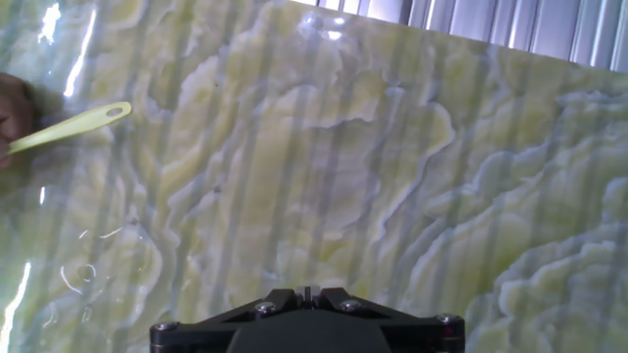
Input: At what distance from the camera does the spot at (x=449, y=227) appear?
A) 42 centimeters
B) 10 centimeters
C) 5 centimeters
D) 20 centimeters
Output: A
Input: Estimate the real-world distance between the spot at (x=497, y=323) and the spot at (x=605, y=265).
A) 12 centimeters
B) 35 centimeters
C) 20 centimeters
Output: A
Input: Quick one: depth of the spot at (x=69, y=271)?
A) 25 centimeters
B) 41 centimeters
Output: B
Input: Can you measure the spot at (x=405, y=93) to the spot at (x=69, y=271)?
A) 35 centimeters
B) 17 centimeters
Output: A
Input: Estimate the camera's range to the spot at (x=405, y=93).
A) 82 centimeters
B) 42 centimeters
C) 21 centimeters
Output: B
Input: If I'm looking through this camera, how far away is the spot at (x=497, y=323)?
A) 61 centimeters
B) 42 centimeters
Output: B
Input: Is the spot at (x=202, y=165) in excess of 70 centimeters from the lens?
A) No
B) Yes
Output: A
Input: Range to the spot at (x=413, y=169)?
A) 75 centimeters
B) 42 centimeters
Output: B
